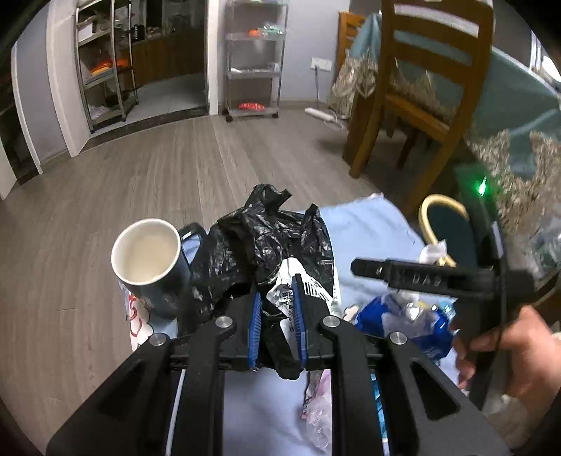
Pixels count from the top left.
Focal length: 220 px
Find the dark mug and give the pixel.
[150, 263]
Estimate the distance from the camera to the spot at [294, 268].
119 millimetres
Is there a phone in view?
No
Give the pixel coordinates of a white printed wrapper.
[283, 292]
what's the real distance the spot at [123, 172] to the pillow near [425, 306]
Pillow not found
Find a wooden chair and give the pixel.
[420, 87]
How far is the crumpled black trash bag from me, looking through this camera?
128 millimetres
